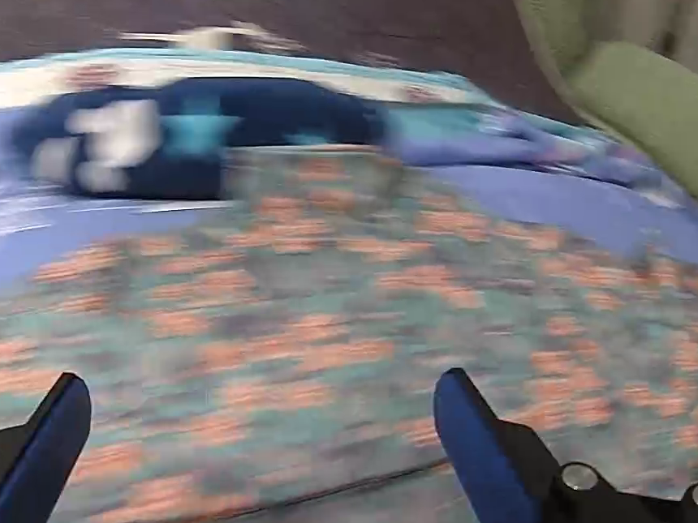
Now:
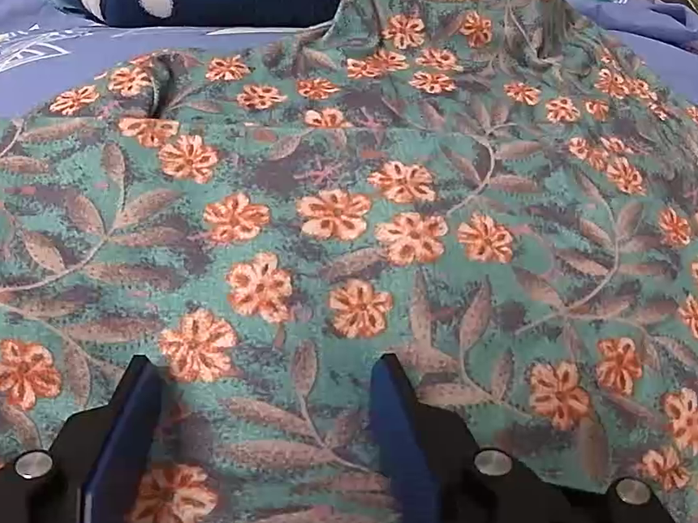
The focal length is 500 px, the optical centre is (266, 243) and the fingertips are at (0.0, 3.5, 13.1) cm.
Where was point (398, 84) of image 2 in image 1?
[269, 248]
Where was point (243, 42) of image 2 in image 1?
[170, 221]
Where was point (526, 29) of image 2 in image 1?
[368, 195]
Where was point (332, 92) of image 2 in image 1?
[224, 259]
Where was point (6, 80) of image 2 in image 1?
out of view
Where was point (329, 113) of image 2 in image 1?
[222, 275]
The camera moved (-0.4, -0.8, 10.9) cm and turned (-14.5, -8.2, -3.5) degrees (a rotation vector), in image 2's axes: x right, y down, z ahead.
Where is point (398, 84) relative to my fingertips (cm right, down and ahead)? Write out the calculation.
Match in image 1: (269, 248)
Lens distortion: too large to triangulate
Estimated depth ≈ 19.3 cm
Right of the camera ≈ 5.4 cm
Down from the camera ≈ -6.5 cm
From the fingertips = (right, down, depth) − fingertips = (5.4, -6.5, 19.3) − (0.0, 3.5, 13.1) = (5.4, -10.0, 6.2) cm
Between the fingers? no
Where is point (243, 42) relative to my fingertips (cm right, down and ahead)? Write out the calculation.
Match in image 1: (170, 221)
Lens distortion: too large to triangulate
Estimated depth ≈ 23.1 cm
Right of the camera ≈ -1.1 cm
Down from the camera ≈ -9.9 cm
From the fingertips = (right, down, depth) − fingertips = (-1.1, -9.9, 23.1) − (0.0, 3.5, 13.1) = (-1.1, -13.4, 10.0) cm
Between the fingers? no
